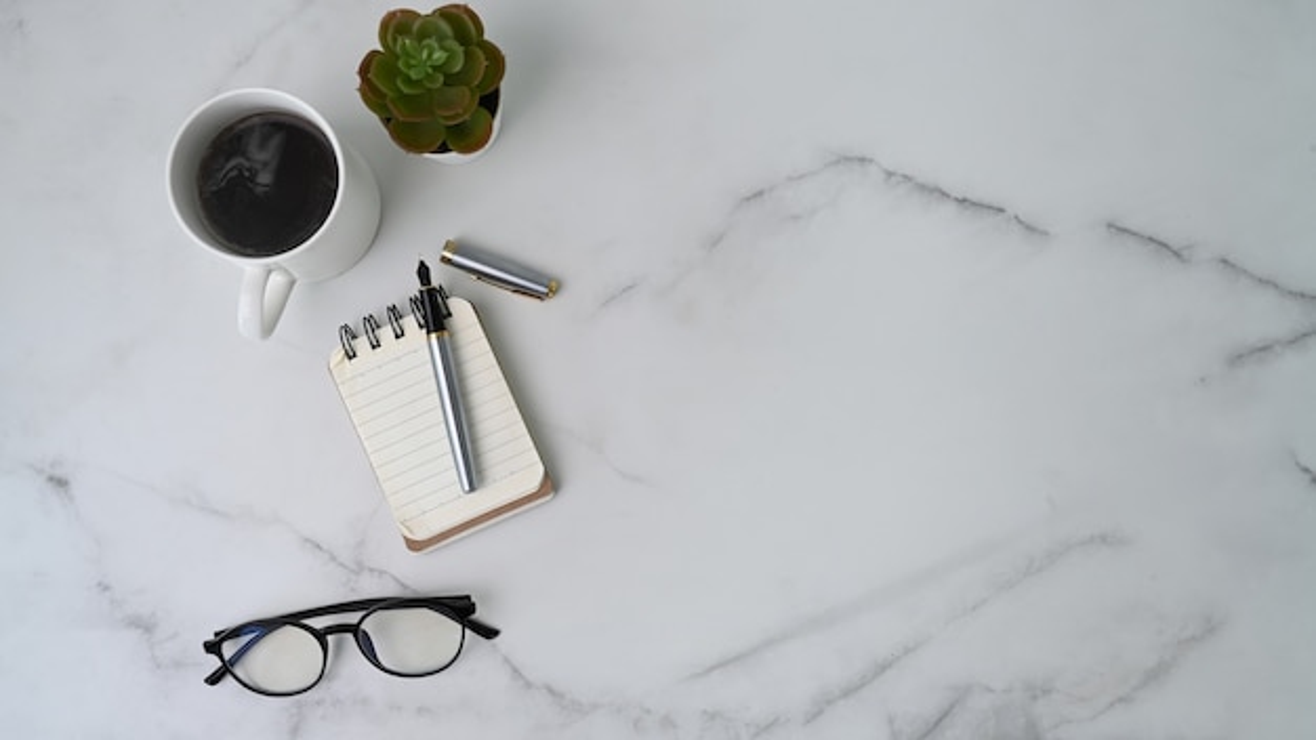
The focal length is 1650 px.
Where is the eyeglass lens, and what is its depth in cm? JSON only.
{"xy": [410, 640], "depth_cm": 79.9}
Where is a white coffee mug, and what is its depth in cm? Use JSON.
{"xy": [303, 255], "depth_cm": 75.3}
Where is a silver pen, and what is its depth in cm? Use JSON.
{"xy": [446, 377], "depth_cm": 78.9}
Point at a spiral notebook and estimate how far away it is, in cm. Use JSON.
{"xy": [421, 432], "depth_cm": 79.8}
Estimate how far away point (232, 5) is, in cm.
82.4
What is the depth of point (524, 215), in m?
0.812
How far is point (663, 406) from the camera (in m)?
0.806
